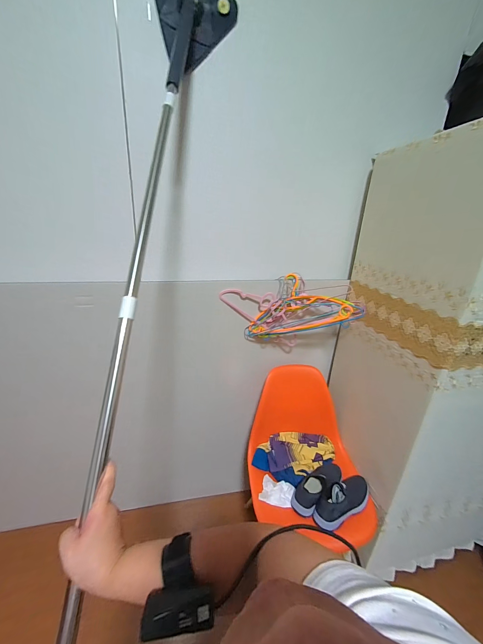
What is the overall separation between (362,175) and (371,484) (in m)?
1.212

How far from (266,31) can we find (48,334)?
214.5cm

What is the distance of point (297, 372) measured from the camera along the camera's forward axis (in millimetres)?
1201

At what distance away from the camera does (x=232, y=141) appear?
3.015ft

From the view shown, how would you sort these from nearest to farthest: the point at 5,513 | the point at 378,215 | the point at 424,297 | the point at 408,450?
the point at 424,297 → the point at 408,450 → the point at 378,215 → the point at 5,513

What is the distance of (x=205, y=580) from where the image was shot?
29.2 centimetres

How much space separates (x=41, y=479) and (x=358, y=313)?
2.079 meters

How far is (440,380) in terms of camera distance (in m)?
0.737

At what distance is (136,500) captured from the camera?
1.381 meters

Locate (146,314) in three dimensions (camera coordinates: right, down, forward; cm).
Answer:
(-48.2, -3.7, 130.4)

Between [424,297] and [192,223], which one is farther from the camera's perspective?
[192,223]

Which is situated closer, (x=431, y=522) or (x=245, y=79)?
(x=245, y=79)

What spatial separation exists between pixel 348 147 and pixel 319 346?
868mm

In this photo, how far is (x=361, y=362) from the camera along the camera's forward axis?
1.051 metres

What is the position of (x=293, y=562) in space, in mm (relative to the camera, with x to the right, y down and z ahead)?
(58, 269, 286)

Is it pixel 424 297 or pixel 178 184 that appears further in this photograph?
pixel 178 184

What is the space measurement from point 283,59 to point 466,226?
0.797 metres

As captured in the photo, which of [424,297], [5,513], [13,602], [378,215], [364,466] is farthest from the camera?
[5,513]

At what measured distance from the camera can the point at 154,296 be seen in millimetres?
1272

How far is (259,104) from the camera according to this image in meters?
0.897

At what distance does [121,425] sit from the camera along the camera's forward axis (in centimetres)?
137.6

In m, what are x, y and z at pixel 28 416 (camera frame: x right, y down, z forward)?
(-1.392, 0.619, 1.676)

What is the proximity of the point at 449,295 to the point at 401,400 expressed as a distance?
1.245 ft
